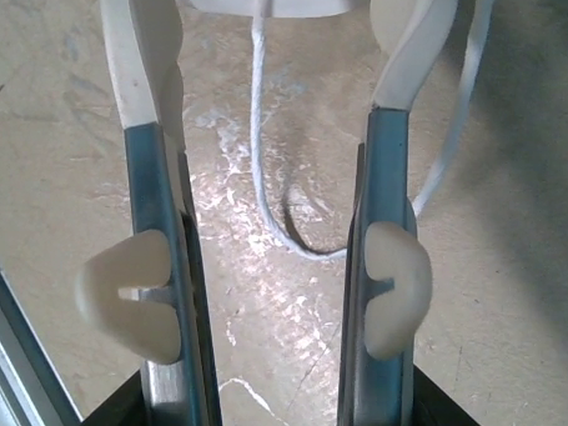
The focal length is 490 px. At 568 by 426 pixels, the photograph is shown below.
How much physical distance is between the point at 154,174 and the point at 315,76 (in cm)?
11.8

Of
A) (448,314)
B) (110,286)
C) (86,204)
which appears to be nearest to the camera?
(110,286)

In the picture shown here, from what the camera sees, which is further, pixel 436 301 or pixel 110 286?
pixel 436 301

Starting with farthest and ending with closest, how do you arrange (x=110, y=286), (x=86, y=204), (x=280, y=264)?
(x=86, y=204)
(x=280, y=264)
(x=110, y=286)

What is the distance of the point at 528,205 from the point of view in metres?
0.17

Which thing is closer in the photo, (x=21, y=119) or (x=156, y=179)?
(x=156, y=179)

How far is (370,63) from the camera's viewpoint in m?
0.18

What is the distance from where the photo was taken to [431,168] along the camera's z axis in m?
0.18

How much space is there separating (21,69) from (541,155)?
0.757 ft

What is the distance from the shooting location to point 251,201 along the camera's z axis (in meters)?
0.20

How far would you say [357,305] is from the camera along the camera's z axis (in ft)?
0.25

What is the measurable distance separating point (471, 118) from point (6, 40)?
0.22m

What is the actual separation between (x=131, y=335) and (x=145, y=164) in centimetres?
2.9

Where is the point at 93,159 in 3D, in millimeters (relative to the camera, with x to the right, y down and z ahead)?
(-89, -25, 226)

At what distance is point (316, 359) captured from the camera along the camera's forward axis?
0.652 ft

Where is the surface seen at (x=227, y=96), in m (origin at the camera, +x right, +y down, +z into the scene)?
(-0.023, -0.047, 0.200)

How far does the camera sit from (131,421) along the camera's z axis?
75 mm

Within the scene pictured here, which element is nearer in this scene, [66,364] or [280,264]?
[280,264]

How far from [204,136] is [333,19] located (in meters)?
0.07

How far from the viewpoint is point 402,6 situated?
3.56 inches

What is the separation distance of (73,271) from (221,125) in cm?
10.7

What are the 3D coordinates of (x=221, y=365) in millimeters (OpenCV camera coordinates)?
(-28, 67, 214)

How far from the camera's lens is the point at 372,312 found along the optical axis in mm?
73
